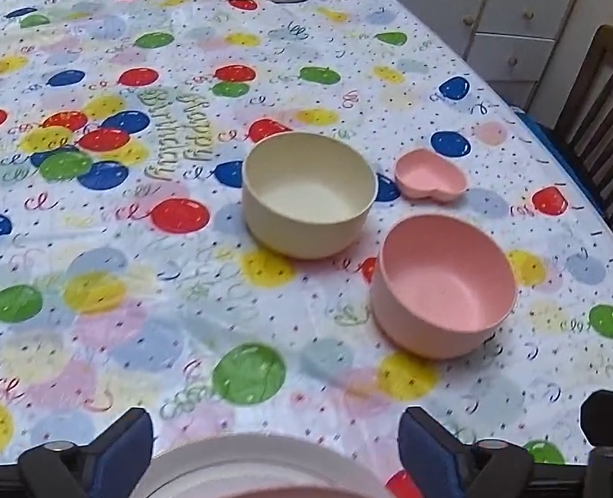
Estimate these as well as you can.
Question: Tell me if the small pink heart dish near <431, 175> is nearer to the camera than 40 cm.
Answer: No.

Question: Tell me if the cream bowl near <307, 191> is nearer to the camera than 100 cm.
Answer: Yes.

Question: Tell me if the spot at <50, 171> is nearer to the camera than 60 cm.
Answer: Yes.

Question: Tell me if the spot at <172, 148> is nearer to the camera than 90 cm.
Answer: Yes.

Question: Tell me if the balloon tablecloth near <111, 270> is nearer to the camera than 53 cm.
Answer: Yes.

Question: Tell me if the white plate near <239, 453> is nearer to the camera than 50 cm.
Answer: Yes.

